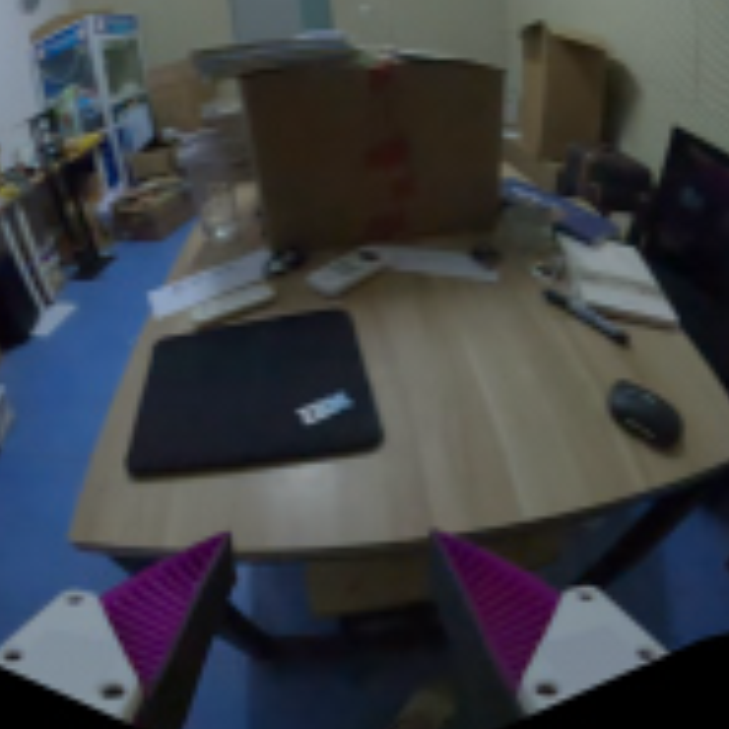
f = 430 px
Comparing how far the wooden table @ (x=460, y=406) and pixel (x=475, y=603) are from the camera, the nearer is pixel (x=475, y=603).
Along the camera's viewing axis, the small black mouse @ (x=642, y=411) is 38 cm out.
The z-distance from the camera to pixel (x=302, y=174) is 60 cm.
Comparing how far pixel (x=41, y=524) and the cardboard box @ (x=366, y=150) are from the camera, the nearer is the cardboard box @ (x=366, y=150).
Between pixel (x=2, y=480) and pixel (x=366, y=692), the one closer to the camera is pixel (x=366, y=692).
